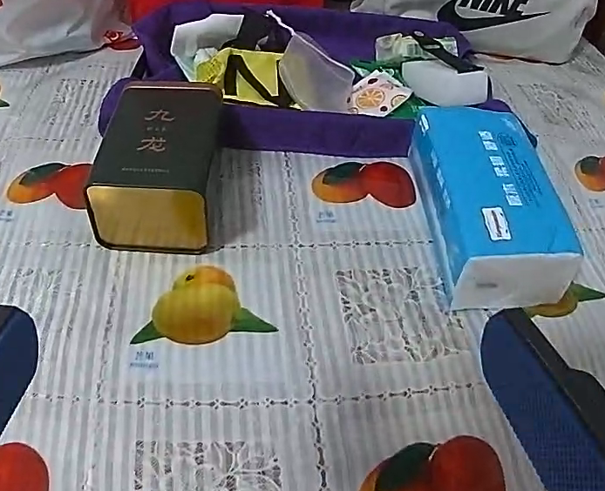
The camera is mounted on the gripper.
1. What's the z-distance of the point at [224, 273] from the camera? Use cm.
35.6 centimeters
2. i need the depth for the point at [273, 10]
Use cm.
55.0 centimeters
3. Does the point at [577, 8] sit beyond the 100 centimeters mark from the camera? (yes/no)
No
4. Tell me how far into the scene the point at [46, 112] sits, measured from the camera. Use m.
0.455 meters
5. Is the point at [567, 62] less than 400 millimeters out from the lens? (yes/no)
No
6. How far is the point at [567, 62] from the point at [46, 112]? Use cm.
62.7 centimeters
